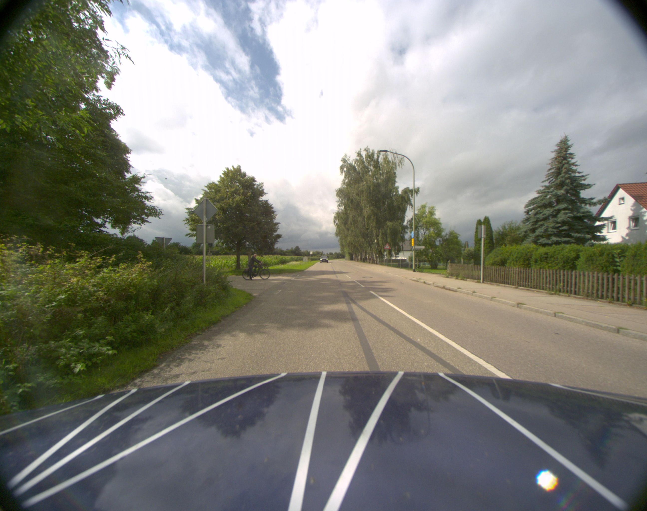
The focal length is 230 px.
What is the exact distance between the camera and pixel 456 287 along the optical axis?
10.4m

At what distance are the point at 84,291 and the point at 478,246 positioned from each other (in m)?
34.9

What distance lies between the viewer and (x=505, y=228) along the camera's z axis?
34.0 meters

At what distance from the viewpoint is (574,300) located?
24.0 feet

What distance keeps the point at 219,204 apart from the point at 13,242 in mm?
15202

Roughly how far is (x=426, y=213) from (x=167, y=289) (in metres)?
31.3

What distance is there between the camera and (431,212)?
1175 inches

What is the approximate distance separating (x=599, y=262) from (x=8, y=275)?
48.6ft

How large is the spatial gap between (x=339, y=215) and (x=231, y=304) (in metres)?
31.0

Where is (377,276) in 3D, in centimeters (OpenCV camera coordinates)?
(410, 147, 1782)

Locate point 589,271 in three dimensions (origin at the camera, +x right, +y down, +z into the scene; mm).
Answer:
(9245, 483, 7934)

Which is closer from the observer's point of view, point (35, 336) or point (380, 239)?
point (35, 336)

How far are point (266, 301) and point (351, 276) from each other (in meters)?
10.4

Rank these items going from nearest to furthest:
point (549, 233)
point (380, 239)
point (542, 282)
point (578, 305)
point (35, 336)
point (35, 336) < point (578, 305) < point (542, 282) < point (549, 233) < point (380, 239)

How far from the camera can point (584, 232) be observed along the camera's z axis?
19.3 metres

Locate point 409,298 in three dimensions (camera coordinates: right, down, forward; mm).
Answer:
(3339, 1572, 8925)

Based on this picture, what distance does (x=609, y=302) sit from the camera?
25.2ft

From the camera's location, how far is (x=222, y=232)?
771 inches

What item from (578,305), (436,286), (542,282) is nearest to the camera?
(578,305)

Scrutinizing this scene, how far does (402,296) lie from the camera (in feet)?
30.7

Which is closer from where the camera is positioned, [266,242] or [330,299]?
[330,299]

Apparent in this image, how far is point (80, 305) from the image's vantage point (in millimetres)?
3485

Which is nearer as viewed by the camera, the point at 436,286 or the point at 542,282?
the point at 542,282
